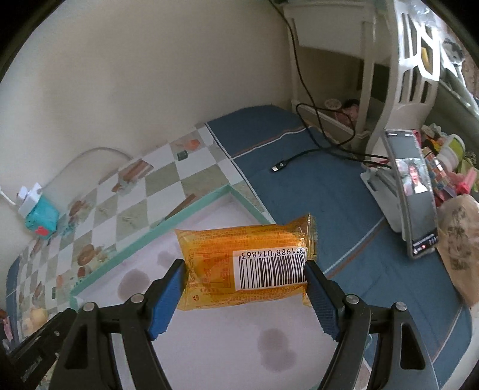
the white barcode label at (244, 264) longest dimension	4 cm
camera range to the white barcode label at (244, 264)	10 cm
